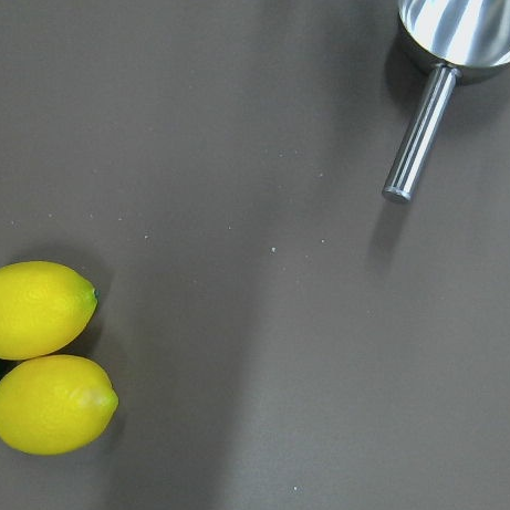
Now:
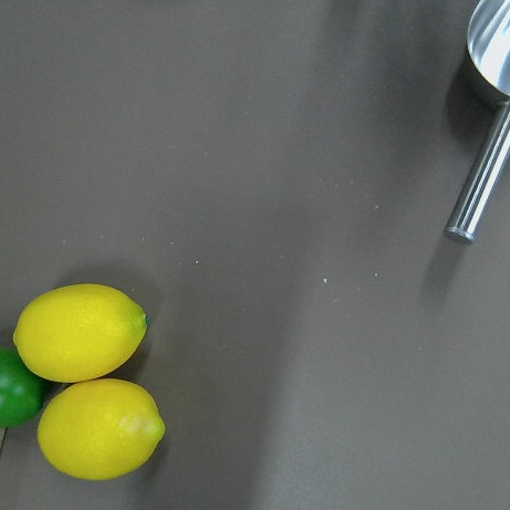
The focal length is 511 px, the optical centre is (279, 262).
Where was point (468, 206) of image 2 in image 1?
[403, 166]
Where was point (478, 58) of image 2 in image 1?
[411, 23]
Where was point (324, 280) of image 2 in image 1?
[272, 249]
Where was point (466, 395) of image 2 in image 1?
[414, 354]
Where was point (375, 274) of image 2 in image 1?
[322, 241]
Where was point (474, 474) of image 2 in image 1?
[424, 430]
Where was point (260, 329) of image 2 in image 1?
[212, 300]
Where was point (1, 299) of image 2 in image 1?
out of view
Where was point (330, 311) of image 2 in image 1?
[279, 279]
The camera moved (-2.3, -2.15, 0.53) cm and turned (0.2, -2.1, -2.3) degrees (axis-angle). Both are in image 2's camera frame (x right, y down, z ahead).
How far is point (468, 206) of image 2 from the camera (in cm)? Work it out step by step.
Match in image 1: (403, 166)
Lens distortion: small
Corrected for the turn = (403, 166) rotated by (-0.2, 2.1, 2.3) degrees = (427, 172)
Parallax in x = 427 - 468 = -41 px
Pixels from centre = 427 - 279 = 148 px
Depth = (focal length * move right - pixels from centre * move ahead) / parallax = (511 * (-2.3) - 148 * 0.53) / (-41) = (-1175.3 - 78.44) / (-41) = -1253.74 / (-41) = 30.6 cm
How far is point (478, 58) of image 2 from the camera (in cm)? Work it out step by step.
Match in image 1: (411, 23)
Lens distortion: small
Corrected for the turn = (411, 23) rotated by (-0.2, 2.1, 2.3) degrees = (441, 29)
Parallax in x = 441 - 478 = -37 px
Pixels from centre = 441 - 279 = 162 px
Depth = (focal length * move right - pixels from centre * move ahead) / parallax = (511 * (-2.3) - 162 * 0.53) / (-37) = (-1175.3 - 85.86) / (-37) = -1261.16 / (-37) = 34.1 cm
